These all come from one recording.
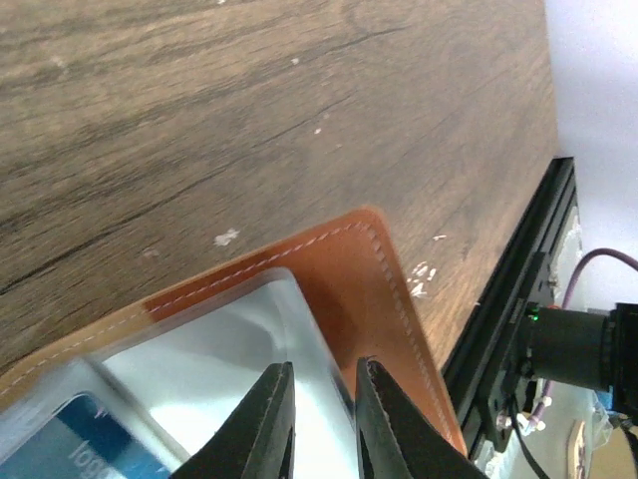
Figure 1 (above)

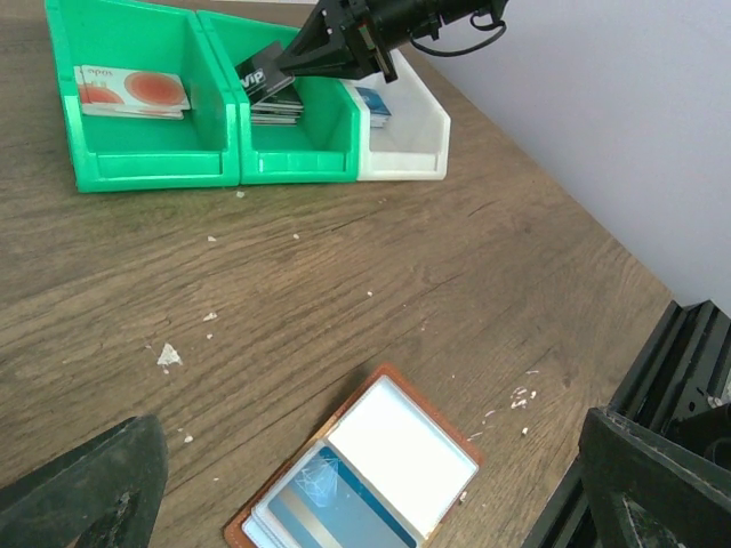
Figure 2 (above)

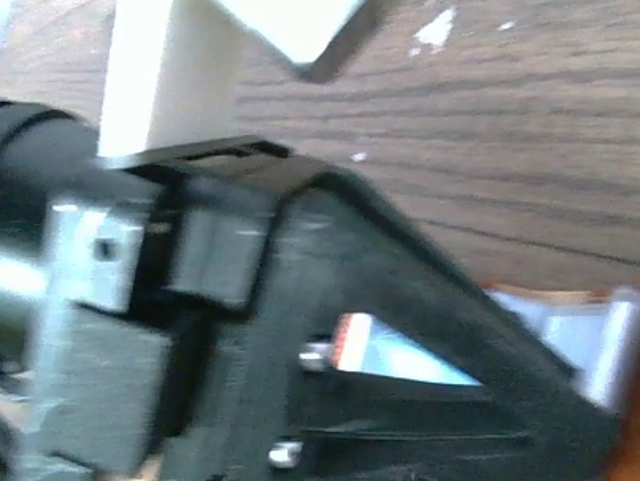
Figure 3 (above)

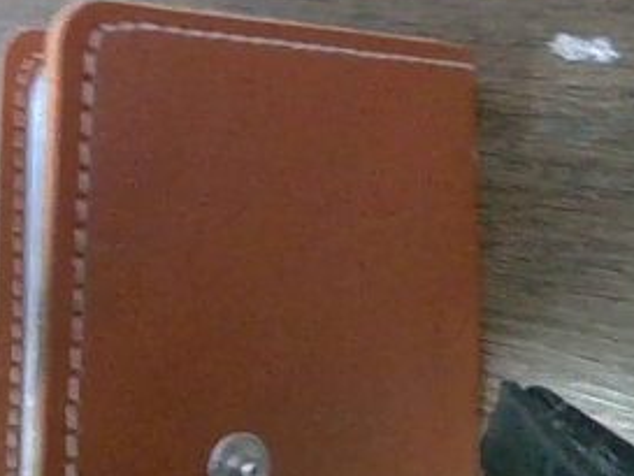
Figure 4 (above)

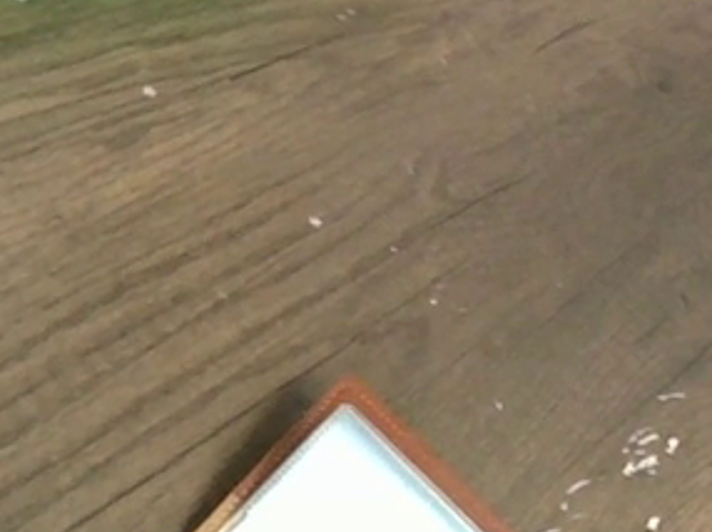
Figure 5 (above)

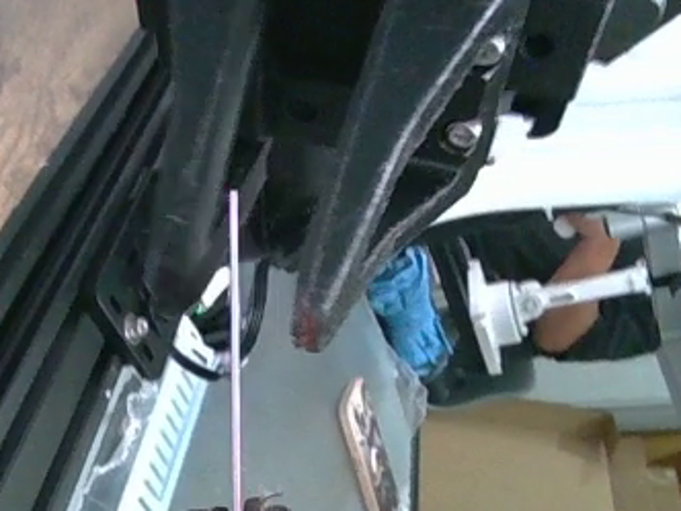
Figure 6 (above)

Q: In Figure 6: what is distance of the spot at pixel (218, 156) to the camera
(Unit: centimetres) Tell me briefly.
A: Roughly 13.2 centimetres.
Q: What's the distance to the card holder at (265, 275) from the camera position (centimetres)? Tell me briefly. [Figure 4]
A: 11.4 centimetres or so.
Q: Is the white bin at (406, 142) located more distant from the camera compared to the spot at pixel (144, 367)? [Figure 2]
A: yep
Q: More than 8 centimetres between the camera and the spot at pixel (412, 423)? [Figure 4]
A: yep
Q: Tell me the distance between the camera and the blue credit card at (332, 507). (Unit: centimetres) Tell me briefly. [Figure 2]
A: Roughly 27.7 centimetres from the viewpoint.
